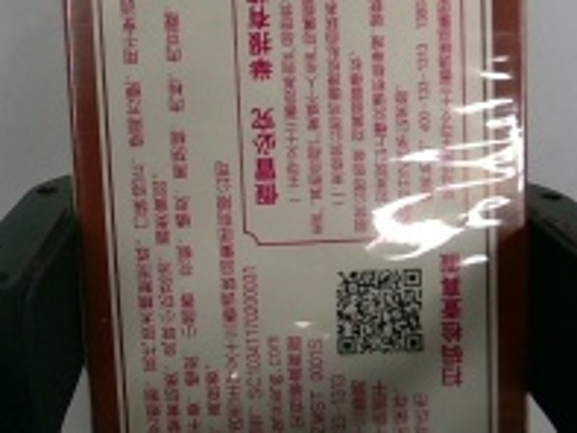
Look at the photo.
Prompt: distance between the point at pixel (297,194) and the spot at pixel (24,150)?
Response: 6.8 cm.

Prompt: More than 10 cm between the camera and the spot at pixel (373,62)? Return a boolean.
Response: False

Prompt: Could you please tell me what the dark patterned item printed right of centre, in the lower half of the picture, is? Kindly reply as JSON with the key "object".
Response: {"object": "QR code"}

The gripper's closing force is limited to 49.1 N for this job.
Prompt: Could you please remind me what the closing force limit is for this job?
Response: The closing force limit for this job is 49.1 N.

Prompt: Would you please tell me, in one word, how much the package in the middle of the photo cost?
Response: Unknown

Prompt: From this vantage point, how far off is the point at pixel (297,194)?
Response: 7.3 cm.

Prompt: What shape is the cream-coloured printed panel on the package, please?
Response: Roughly rectangular

